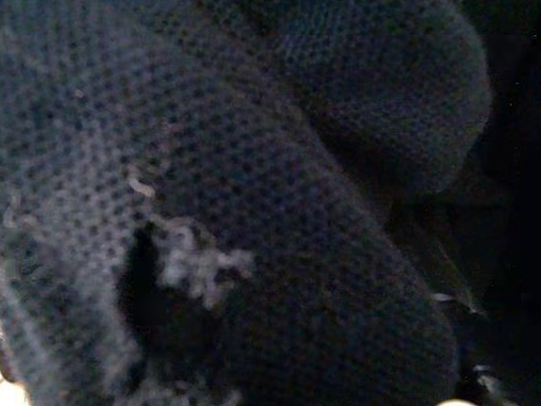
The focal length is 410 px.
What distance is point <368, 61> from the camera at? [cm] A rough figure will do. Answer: 6 cm
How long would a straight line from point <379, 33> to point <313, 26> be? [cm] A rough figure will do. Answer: 1 cm
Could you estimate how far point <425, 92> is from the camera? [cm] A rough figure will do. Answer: 6 cm
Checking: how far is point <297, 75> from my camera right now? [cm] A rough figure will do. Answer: 6 cm
